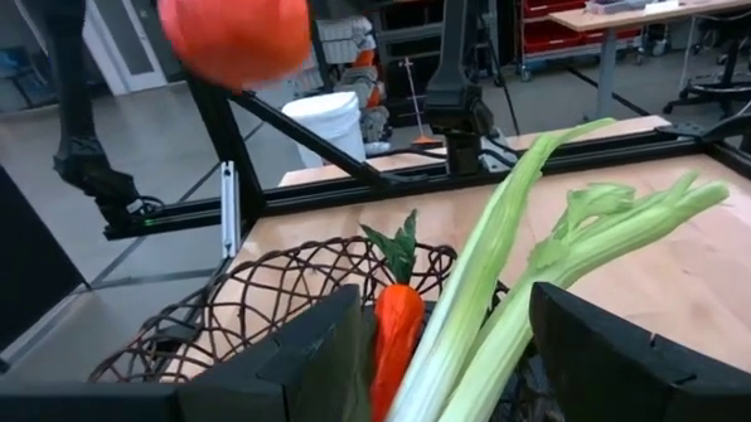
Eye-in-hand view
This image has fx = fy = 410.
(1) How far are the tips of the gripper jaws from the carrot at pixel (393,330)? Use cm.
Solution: About 21.4 cm.
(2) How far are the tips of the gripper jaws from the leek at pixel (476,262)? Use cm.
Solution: About 15.4 cm.
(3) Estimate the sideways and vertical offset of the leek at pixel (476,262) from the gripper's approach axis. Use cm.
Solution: Right 3.5 cm, down 5.6 cm.
